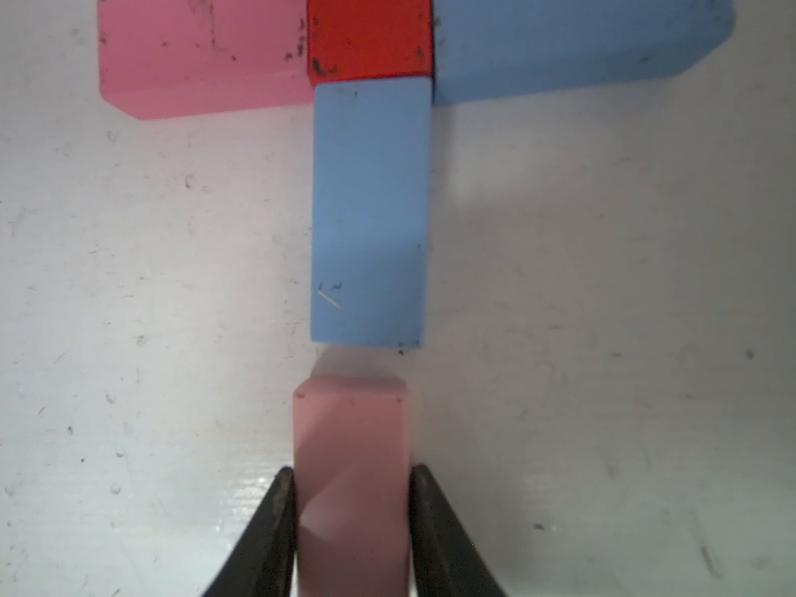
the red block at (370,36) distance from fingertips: 109 mm
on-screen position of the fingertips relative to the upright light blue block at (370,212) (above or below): below
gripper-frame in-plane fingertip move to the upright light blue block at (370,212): right by 3 mm, then up by 67 mm
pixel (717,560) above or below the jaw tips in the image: below
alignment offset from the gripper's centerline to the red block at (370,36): right by 3 mm, then up by 103 mm
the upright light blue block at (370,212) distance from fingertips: 70 mm
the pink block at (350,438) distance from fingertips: 21 mm
